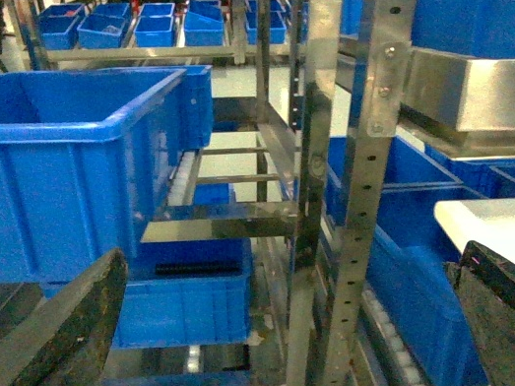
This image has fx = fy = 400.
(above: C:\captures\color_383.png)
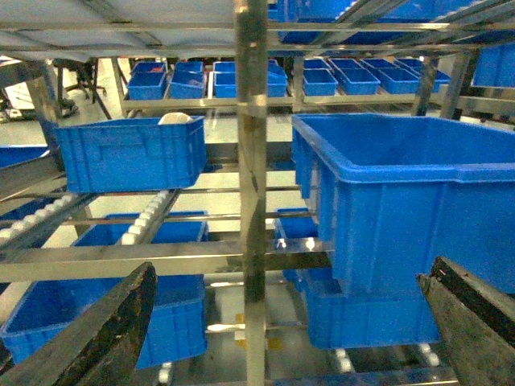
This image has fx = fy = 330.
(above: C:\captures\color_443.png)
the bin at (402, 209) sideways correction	Right: 0.142 m.
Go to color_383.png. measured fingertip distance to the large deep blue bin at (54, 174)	0.325 m.
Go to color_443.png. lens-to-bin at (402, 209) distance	0.353 m.
